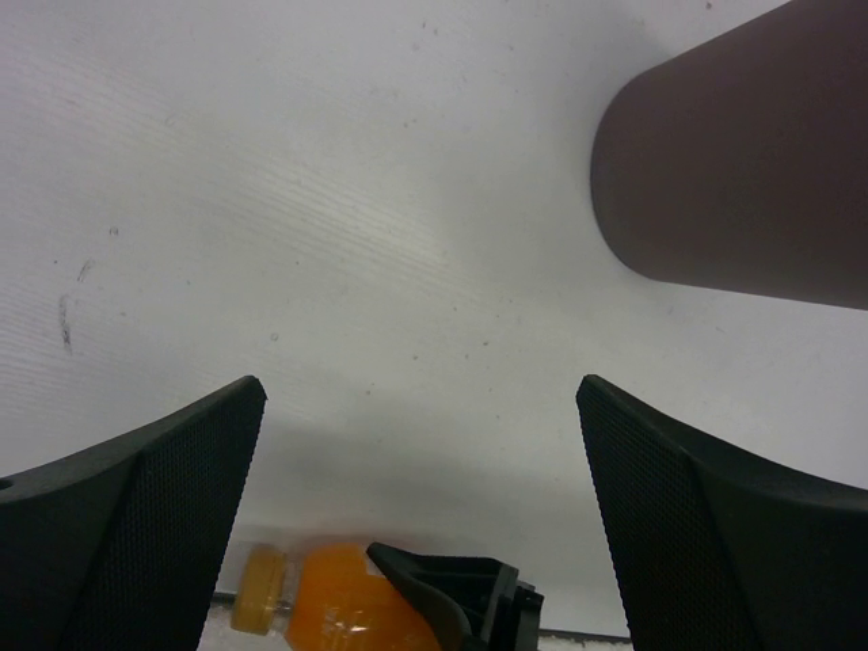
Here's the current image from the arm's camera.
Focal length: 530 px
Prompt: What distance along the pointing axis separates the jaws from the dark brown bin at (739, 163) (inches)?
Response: 6.1

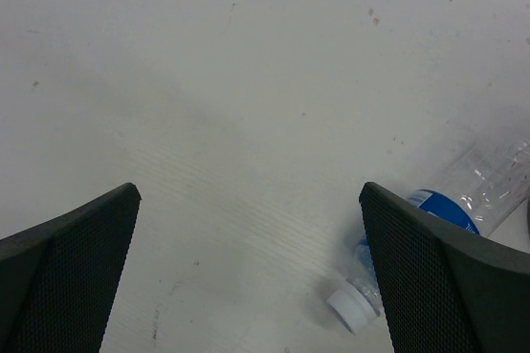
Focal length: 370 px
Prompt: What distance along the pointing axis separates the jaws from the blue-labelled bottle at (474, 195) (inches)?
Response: 4.3

